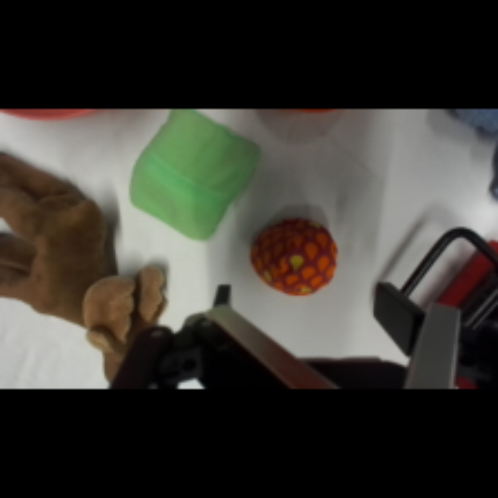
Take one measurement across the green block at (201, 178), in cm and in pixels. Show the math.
Real size: about 7.4 cm
Endpoints: (146, 147), (235, 198)
Size in pixels = sqrt((235 - 146)^2 + (198 - 147)^2) = 103 px
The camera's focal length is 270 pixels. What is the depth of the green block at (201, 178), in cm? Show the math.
Distance from the camera = focal length * real size / size in pixels = 270 * 7.4 / 103 = 19.4 cm
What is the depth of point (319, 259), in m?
0.214
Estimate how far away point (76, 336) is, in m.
0.301
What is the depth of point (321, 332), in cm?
29.5
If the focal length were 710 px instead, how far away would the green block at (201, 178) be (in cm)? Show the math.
Distance from the camera = focal length * real size / size in pixels = 710 * 7.4 / 103 = 51.0 cm
